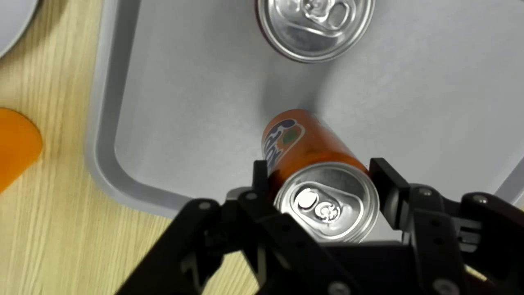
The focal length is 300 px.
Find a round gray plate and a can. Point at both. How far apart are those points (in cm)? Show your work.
Round gray plate: pixel (15, 25), depth ≈ 22.6 cm
Can: pixel (313, 29), depth ≈ 14.3 cm
Offset across the image ≈ 21.4 cm
Depth offset = 22.6 − 14.3 = 8.3 cm
Distance = √(offset across the image² + depth offset²) = √(21.4² + 8.3²) = 23.0 cm
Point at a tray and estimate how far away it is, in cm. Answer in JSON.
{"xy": [415, 97], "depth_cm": 26.5}
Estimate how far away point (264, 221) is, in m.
0.097
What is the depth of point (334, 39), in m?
0.145
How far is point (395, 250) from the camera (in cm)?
9.0
